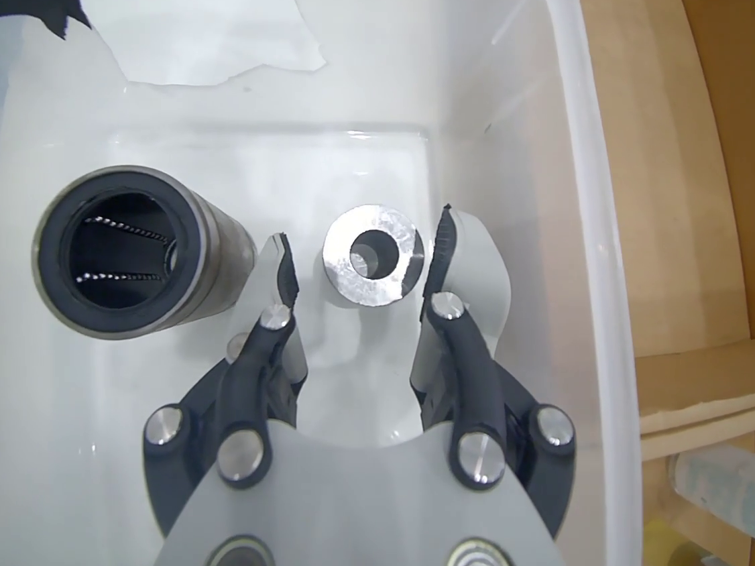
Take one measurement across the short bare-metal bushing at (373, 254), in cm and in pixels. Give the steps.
Real size: about 3.8 cm
Edge pixels: (360, 305), (386, 207)
Size in pixels = sqrt((386 - 360)^2 + (305 - 207)^2) = 101 px
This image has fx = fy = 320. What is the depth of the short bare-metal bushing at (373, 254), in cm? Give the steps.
Distance = focal length * real size / size in pixels = 320 * 3.8 / 101 = 12.0 cm
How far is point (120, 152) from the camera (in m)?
0.164
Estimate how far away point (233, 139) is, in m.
0.171
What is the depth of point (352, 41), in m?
0.117
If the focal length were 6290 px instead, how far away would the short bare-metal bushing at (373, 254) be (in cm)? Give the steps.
Distance = focal length * real size / size in pixels = 6290 * 3.8 / 101 = 236.7 cm
